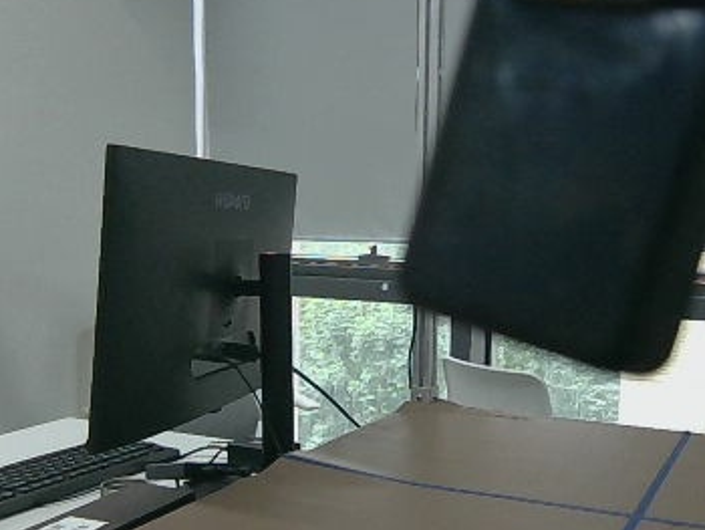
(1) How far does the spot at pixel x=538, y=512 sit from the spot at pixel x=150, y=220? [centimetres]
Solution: Roughly 51 cm in a straight line.
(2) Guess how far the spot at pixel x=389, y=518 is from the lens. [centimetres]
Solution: Around 87 cm.
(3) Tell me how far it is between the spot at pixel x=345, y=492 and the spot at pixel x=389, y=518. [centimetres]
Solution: Roughly 9 cm.
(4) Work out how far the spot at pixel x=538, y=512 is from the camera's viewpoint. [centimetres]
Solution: That's 89 cm.
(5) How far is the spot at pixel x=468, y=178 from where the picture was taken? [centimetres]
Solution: About 12 cm from the camera.
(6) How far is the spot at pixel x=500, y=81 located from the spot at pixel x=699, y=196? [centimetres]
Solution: Best guess: 3 cm.
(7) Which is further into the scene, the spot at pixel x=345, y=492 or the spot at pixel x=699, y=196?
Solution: The spot at pixel x=345, y=492 is farther.
